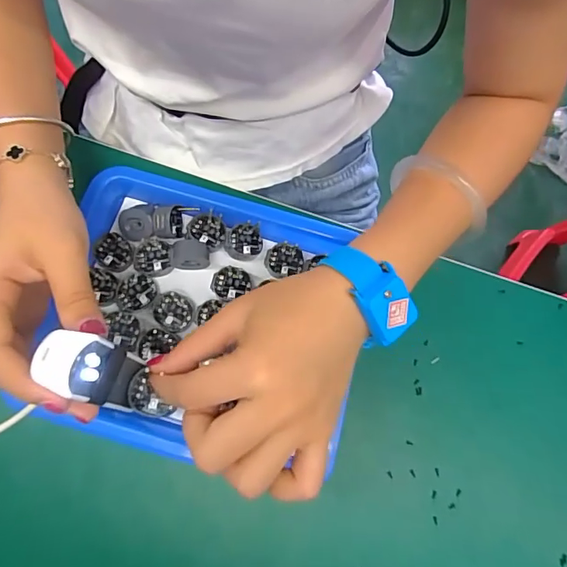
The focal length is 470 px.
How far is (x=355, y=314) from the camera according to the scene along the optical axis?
0.851 feet

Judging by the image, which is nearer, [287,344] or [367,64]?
[287,344]

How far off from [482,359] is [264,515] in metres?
0.187

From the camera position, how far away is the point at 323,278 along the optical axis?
10.30 inches

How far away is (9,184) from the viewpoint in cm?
27.3

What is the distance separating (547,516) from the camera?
1.119 feet

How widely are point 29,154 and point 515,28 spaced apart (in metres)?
0.292

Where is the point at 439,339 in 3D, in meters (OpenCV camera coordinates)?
(0.117, 0.038, 0.363)

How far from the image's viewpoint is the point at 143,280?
347 mm

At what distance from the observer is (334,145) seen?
418 mm

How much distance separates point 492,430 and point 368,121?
270mm

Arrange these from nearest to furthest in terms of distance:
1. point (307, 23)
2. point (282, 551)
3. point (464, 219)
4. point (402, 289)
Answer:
point (307, 23), point (402, 289), point (464, 219), point (282, 551)

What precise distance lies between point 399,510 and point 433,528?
0.024m

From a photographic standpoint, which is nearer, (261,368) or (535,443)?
(261,368)

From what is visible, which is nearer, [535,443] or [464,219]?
[464,219]

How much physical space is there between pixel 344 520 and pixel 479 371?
139 millimetres

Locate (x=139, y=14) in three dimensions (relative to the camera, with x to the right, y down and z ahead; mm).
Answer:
(-77, -144, 234)

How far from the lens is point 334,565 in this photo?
332mm

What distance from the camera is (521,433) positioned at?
0.349m

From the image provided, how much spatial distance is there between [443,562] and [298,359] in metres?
0.194

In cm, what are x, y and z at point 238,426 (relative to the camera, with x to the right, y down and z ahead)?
(-2.0, 6.3, 23.1)

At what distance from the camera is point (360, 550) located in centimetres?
33.4

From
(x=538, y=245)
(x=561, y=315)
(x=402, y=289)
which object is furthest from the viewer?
(x=538, y=245)
